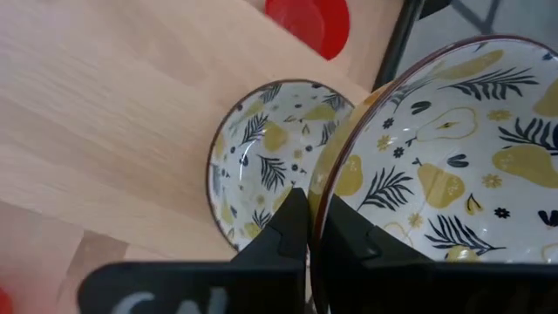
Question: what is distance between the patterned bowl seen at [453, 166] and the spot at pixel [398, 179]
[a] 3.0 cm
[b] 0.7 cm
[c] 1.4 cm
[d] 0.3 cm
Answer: a

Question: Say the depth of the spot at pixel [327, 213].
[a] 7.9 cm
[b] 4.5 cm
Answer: a

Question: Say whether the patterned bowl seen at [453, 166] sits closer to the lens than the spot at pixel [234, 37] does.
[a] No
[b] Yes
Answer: b

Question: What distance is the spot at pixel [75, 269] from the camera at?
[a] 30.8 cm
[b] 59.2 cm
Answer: a

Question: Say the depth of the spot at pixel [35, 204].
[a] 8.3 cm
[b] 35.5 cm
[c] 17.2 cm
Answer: c

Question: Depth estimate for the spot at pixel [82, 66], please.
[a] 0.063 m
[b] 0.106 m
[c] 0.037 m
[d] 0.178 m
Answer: d

